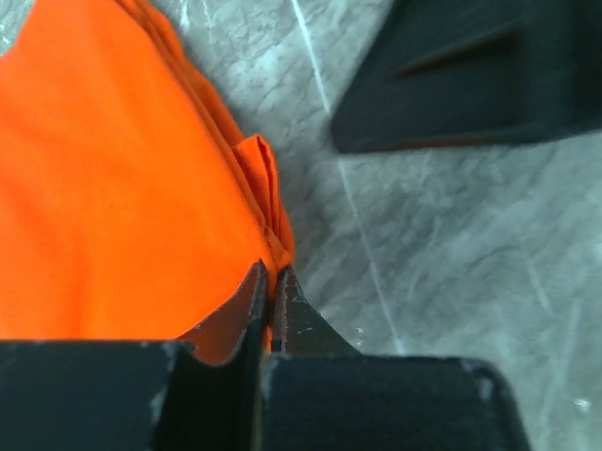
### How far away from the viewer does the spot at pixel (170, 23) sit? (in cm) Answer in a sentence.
The spot at pixel (170, 23) is at a depth of 21.1 cm.

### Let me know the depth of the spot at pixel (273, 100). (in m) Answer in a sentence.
The distance from the camera to the spot at pixel (273, 100) is 0.209 m.

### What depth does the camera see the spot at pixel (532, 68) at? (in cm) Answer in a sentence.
From where the picture was taken, the spot at pixel (532, 68) is about 8.6 cm away.

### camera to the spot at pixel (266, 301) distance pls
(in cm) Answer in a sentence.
The distance between the lens and the spot at pixel (266, 301) is 10.6 cm.

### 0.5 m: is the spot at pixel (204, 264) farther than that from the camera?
No.

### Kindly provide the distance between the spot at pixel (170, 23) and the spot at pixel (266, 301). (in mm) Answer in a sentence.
In the real scene, the spot at pixel (170, 23) and the spot at pixel (266, 301) are separated by 176 mm, point to point.

